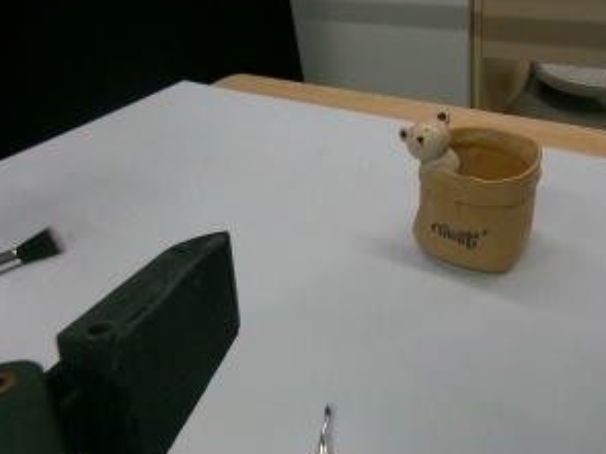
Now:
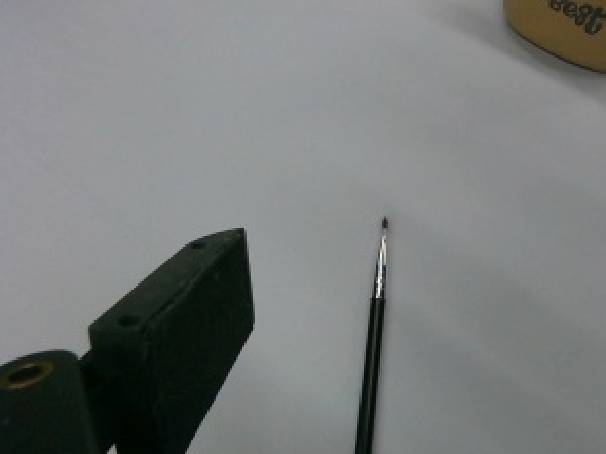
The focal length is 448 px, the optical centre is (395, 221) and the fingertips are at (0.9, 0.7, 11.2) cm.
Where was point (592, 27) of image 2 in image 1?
[470, 244]
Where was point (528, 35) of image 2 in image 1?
[437, 255]
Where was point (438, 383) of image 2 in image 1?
out of view
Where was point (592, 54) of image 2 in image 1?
[479, 262]
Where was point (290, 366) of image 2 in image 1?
out of view
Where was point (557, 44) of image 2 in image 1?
[455, 258]
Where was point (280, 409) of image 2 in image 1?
out of view
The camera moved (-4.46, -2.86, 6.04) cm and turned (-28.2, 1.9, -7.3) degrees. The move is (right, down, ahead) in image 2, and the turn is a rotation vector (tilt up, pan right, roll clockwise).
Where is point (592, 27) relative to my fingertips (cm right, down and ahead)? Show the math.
Same point in image 1: (470, 244)
Lens distortion: small
With the camera's turn undone = (470, 244) rotated by (28.2, -1.9, 7.3) degrees = (472, 21)
Shift in x = 472 - 592 = -120 px
Pixels from centre = 472 - 395 = 77 px
Depth = (focal length * move right - pixels from centre * move ahead) / shift = (448 * (-4.46) - 77 * 6.04) / (-120) = (-1998.08 - 465.08) / (-120) = -2463.16 / (-120) = 20.5 cm
Right of the camera = (x - centre x) * depth / focal length = (592 - 395) * 20.5 / 448 = 9.0 cm
Down from the camera = (y - centre y) * depth / focal length = (27 - 221) * 20.5 / 448 = -8.9 cm
Offset = (right, down, depth) - fingertips = (9.0, -8.9, 20.5) - (0.9, 0.7, 11.2) = (8.1, -9.6, 9.3) cm
Would closing now pinch that exact spot? no
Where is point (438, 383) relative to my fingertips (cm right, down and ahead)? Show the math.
Same point in image 1: out of view, so can't triangulate
Depth ≈ 16.7 cm
Right of the camera = (x - centre x) * depth / focal length = (438 - 395) * 16.7 / 448 = 1.6 cm
Down from the camera = (y - centre y) * depth / focal length = (383 - 221) * 16.7 / 448 = 6.0 cm
Offset = (right, down, depth) - fingertips = (1.6, 6.0, 16.7) - (0.9, 0.7, 11.2) = (0.7, 5.3, 5.5) cm
Would closing now pinch that exact spot? no
